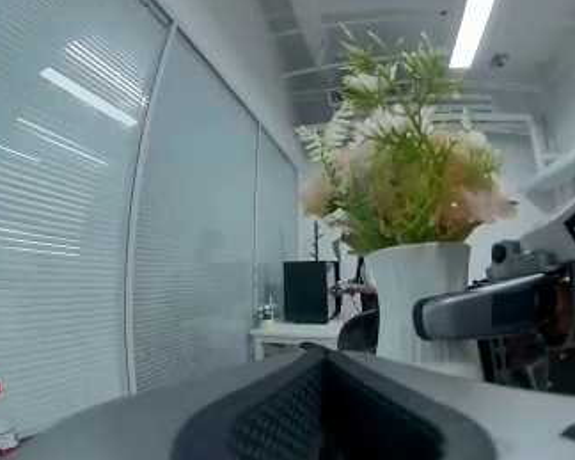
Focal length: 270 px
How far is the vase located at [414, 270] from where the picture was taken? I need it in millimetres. In camera coordinates, the vase located at [414, 270] has a depth of 148 mm.
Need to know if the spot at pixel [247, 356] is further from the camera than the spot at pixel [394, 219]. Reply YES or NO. YES
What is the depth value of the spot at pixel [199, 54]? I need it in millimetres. The scene depth at the spot at pixel [199, 54] is 1374 mm.
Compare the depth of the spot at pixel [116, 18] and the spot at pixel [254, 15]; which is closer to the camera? Comparing the spot at pixel [116, 18] and the spot at pixel [254, 15], the smaller distance from the camera belongs to the spot at pixel [116, 18].
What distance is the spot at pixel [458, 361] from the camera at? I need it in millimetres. By my estimate, the spot at pixel [458, 361] is 130 mm from the camera.
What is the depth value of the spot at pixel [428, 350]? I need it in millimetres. Relative to the camera, the spot at pixel [428, 350] sits at a depth of 135 mm.
